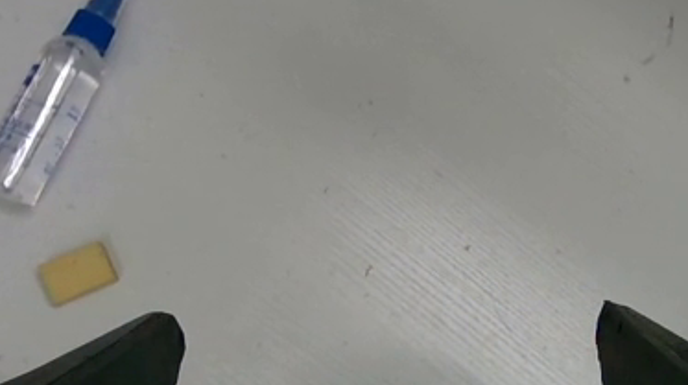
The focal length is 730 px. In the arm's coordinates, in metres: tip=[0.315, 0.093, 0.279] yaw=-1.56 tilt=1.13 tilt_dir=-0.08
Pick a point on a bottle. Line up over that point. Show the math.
Bottle: pixel (63, 80)
Going straight down, the gripper lands at: (316, 380)
Gap right in the image ≈ -0.135 m
Gap up in the image ≈ 0.150 m
Image right, in the arm's axes = (cos(yaw), sin(yaw)) = (cos(-1.56), sin(-1.56)) = (0.011, -1.000)
Image up, in the arm's axes = (-sin(yaw), cos(yaw)) = (1.000, 0.011)
Move = gap right × image right + gap up × image up = -0.135 × (0.011, -1.000) + 0.150 × (1.000, 0.011) = (0.149, 0.137) m
Goal = tip + move = (0.315, 0.093) + (0.149, 0.137) = (0.464, 0.230) m
Distance to move = √(0.149² + 0.137²) = 0.202 m
Already lined up (within 0.02 m)? 0.202 ≥ 0.02, so no
